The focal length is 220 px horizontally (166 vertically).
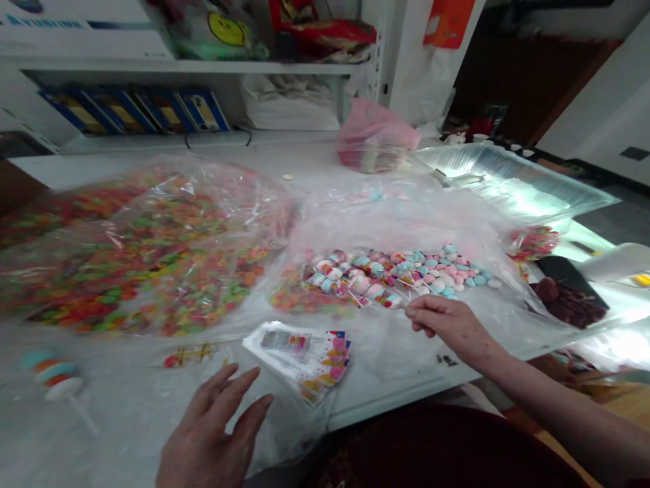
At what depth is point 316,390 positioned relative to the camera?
1.025 feet

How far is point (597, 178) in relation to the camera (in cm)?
163.5

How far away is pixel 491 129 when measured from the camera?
42.77 inches

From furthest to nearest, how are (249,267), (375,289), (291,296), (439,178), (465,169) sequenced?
(465,169), (439,178), (249,267), (291,296), (375,289)

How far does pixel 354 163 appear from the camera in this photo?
790mm

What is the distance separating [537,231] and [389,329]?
416 mm

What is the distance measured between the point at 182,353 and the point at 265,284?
6.87 inches

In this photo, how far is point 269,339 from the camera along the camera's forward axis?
0.371 metres

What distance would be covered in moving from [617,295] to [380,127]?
85.2 centimetres

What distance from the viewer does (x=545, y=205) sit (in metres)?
0.545

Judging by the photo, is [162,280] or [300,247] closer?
[300,247]

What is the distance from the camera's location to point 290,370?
332 millimetres

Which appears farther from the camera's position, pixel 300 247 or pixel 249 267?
pixel 249 267

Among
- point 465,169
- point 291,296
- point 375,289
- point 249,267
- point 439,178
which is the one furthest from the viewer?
point 465,169

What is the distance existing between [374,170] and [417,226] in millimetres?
443

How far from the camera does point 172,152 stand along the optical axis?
3.162ft

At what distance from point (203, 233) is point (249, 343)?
32.8cm

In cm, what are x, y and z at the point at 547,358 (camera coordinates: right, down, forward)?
(57.9, 40.0, 48.0)

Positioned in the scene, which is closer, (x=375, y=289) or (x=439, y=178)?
(x=375, y=289)

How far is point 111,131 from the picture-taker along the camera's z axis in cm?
101.6

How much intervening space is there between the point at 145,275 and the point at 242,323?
24.9cm

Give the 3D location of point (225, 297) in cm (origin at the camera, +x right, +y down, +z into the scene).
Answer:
(-17.4, 12.8, 42.6)

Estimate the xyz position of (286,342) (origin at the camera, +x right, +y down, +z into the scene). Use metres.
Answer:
(-0.059, 0.209, 0.363)
